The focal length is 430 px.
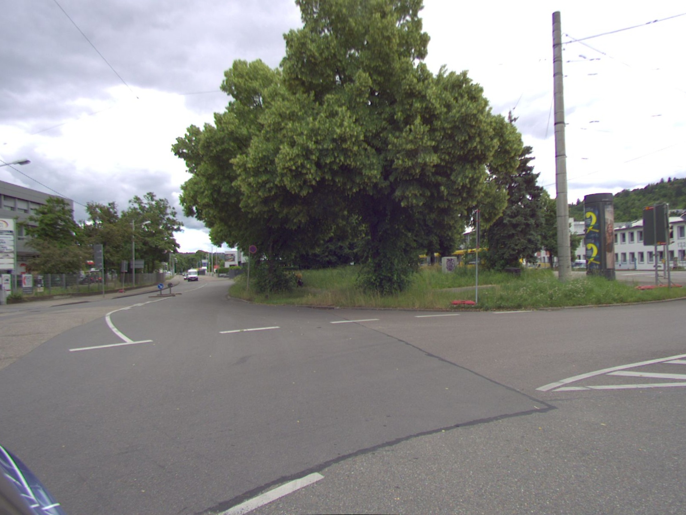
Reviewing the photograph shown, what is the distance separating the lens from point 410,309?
15701mm

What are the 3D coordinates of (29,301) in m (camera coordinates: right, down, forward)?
(-21.27, 2.91, 29.73)

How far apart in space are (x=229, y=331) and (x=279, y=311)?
20.0 ft

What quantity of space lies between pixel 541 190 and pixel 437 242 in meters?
9.37

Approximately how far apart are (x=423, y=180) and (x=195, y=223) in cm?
2085

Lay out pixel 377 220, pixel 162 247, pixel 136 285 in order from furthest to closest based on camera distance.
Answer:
pixel 162 247 > pixel 136 285 > pixel 377 220

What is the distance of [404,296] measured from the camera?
1654cm

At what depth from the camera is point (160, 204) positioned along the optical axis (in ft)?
238

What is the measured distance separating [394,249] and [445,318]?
6.34 metres

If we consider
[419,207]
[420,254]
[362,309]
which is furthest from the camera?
[420,254]

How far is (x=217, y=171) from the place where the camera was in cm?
2374

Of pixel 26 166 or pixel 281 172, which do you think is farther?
pixel 26 166

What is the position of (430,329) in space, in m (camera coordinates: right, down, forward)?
(2.12, 1.70, 10.28)

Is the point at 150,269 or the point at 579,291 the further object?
the point at 150,269

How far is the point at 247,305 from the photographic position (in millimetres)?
22957

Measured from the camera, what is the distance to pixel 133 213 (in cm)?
7230

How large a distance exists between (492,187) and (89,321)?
16784 mm

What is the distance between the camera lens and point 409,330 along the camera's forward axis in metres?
10.3

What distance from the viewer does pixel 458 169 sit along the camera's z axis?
1554cm

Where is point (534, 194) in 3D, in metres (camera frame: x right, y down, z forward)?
(13.55, -4.33, 29.74)

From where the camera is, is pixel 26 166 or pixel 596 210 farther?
pixel 26 166

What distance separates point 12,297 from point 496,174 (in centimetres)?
2961

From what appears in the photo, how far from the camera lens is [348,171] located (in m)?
16.0
